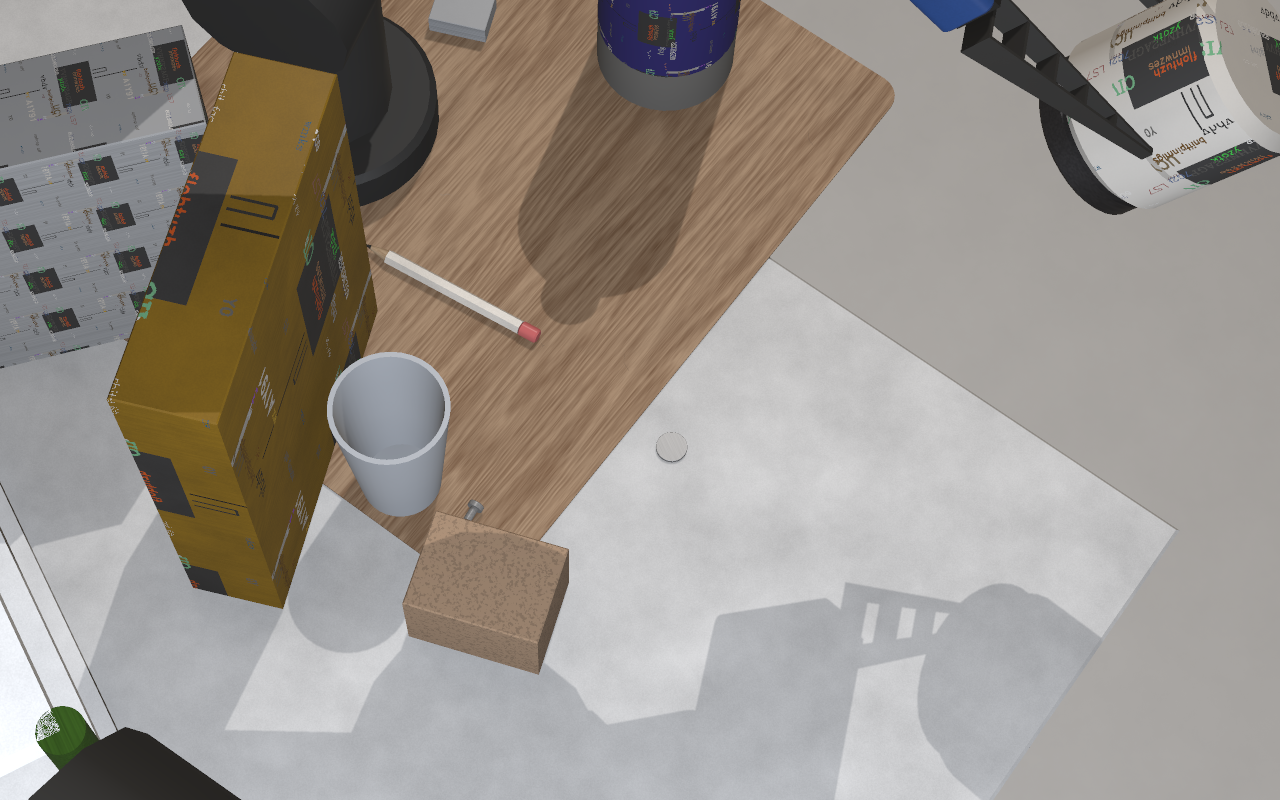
Where along the depth axis is the cup located at column 392, row 426, counting from the camera (feet)? Roughly is fine. Digits only. -> 4
depth of the pencil located at column 458, row 294
Give it in feet. Roughly is fine. Digits only. -> 4
distance from camera to the box located at column 486, row 592 (feet)? Roughly is fine. Digits only. -> 4
Give me the depth of point column 355, row 288. Give it in feet. Roughly is fine. Digits only. -> 4
Would the coin located at column 671, row 447 be more than 2 feet from the camera in this shot? -> yes
Quick one: depth of point column 673, row 735 (feet)? Roughly is fine. Digits only. -> 4
Of the two, point column 82, row 111 and point column 158, row 3, which one is farther back? -> point column 158, row 3
Who is nearer to the camera, point column 1152, row 383 or point column 123, row 271? -> point column 123, row 271
